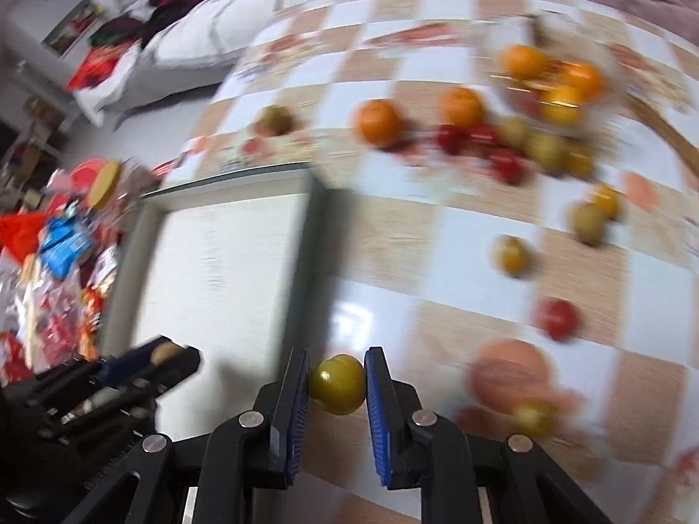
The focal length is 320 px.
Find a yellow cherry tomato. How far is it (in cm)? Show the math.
Location: (337, 384)
Endpoints: (337, 354), (337, 415)
Size in the image = 415 - 354 = 61 px
True size ~ 2.2 cm
Depth = focal length * true size / size in the image = 320 * 2.2 / 61 = 11.5 cm
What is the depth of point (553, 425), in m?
0.132
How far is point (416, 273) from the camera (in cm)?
19.2
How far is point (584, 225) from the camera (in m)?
0.142
